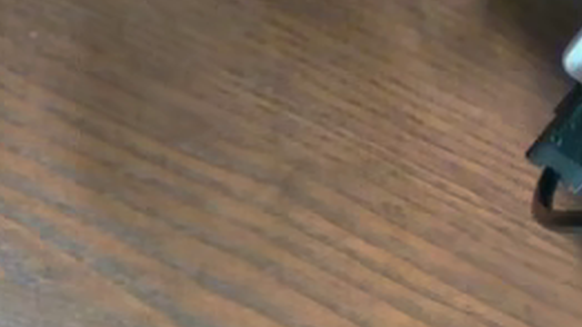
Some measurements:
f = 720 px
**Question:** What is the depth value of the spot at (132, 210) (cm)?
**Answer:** Measured from the camera, the spot at (132, 210) is 28.1 centimeters away.

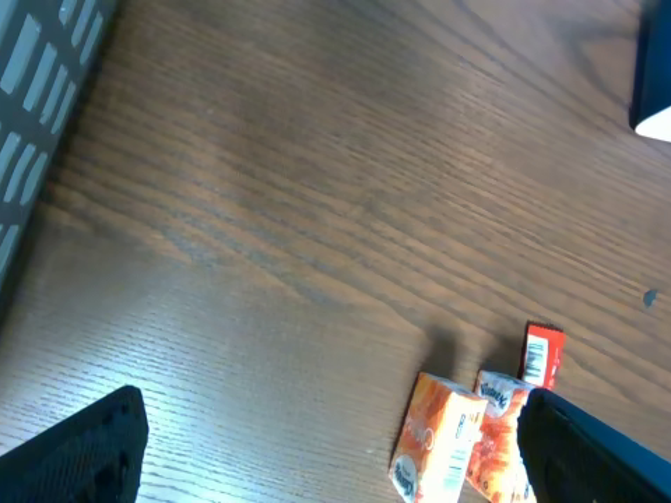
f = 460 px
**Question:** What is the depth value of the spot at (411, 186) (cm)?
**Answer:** Measured from the camera, the spot at (411, 186) is 30.9 centimeters away.

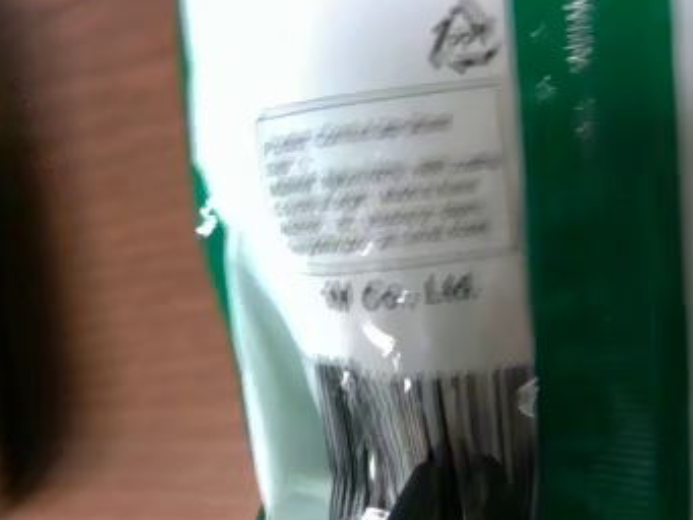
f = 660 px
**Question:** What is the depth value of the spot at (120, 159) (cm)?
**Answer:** Measured from the camera, the spot at (120, 159) is 12.6 centimeters away.

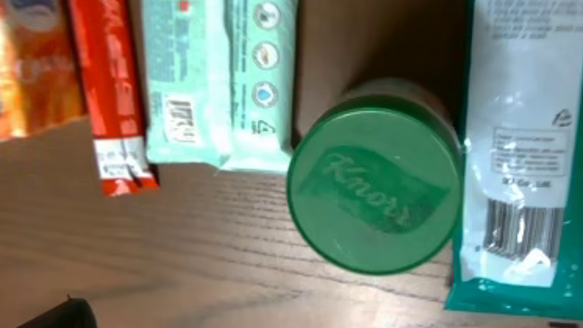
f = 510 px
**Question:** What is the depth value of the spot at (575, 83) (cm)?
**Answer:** Measured from the camera, the spot at (575, 83) is 21.4 centimeters away.

